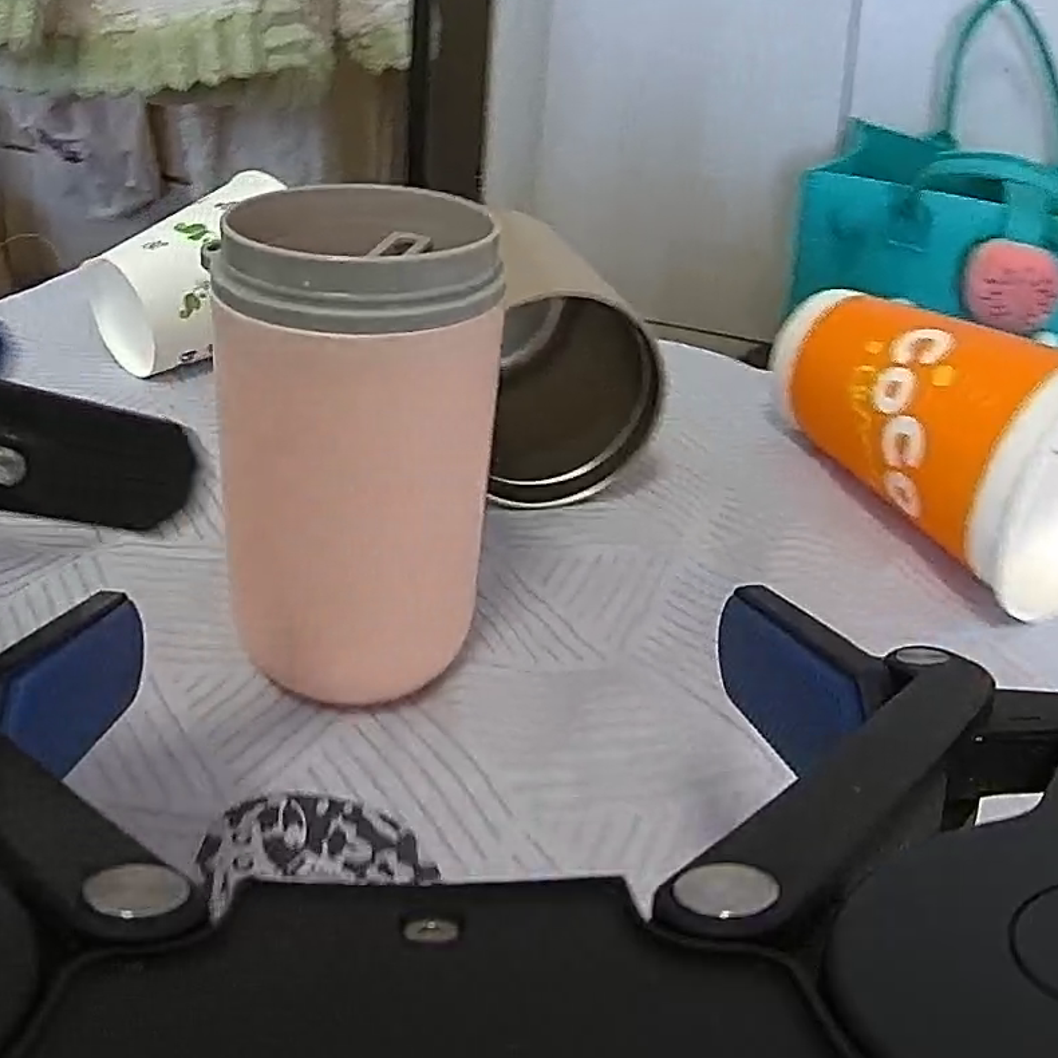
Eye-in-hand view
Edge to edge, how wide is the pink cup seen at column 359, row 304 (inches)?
2.3 in
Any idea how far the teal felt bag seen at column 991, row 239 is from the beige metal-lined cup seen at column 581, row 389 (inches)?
19.7 in
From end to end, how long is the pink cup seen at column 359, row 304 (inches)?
4.7 in
